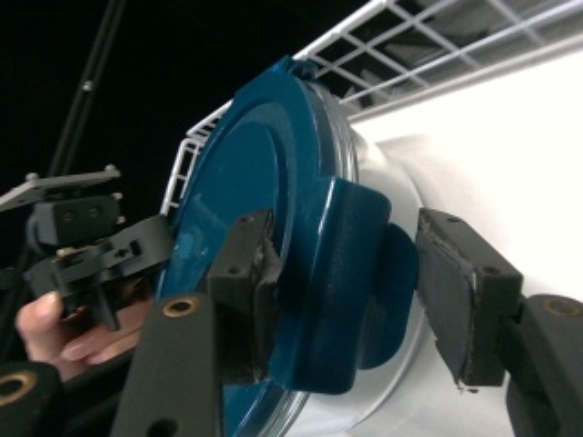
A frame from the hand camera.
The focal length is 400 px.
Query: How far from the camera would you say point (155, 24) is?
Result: approximately 109.3cm
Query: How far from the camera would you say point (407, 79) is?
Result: approximately 17.7cm
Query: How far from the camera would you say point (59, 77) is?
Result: approximately 97.2cm
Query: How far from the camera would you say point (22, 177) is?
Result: approximately 96.1cm
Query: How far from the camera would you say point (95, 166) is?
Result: approximately 103.5cm
